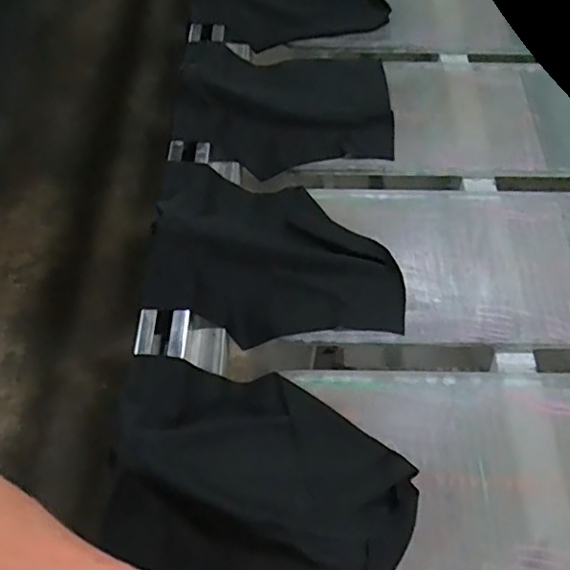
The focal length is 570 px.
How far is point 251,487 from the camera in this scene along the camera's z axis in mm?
469

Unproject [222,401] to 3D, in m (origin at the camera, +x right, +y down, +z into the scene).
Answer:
(-0.055, 0.103, 0.505)

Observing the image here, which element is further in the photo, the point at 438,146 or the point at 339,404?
the point at 438,146

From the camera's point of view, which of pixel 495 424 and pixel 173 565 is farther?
pixel 495 424

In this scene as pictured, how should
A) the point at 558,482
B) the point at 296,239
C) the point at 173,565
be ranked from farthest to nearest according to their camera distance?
the point at 296,239
the point at 558,482
the point at 173,565

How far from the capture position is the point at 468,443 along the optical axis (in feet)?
1.64

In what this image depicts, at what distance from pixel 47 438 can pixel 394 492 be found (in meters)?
0.99

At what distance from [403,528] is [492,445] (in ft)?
0.37

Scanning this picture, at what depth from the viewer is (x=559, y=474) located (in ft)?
1.59

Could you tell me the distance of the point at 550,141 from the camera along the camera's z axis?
66.5 cm

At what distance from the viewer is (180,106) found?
2.180ft

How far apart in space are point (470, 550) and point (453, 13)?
26.30 inches

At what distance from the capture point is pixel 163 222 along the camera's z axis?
55.8 cm

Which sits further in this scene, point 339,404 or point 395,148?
point 395,148

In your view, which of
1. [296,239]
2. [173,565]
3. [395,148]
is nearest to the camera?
[173,565]

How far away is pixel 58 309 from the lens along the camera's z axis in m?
1.35

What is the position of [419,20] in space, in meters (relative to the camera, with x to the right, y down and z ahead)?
(0.181, -0.356, 0.768)

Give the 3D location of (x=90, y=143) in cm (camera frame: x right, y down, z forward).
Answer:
(-53.7, -38.9, 157.2)

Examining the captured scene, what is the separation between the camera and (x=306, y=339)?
21.60 inches

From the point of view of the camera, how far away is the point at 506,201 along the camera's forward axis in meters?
0.63

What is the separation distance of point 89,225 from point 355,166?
0.96 metres

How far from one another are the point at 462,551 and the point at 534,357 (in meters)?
0.19

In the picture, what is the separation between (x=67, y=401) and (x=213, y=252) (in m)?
0.84
